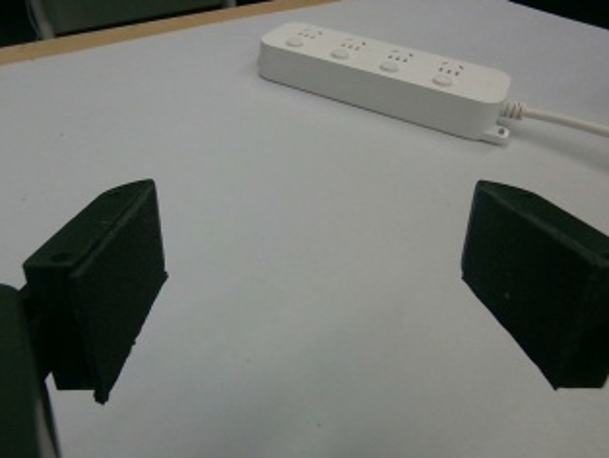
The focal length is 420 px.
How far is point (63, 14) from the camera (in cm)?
151.0
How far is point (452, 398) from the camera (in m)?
0.17
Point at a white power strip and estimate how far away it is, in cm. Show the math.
Pixel: (443, 94)
Edges: (262, 49), (499, 108)
Apparent size = √((499 − 262)² + (108 − 49)²) = 244 px
Real size ≈ 19.3 cm
Distance = focal length × real size ÷ apparent size = 420 × 19.3 ÷ 244 = 33.2 cm
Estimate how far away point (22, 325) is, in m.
0.07
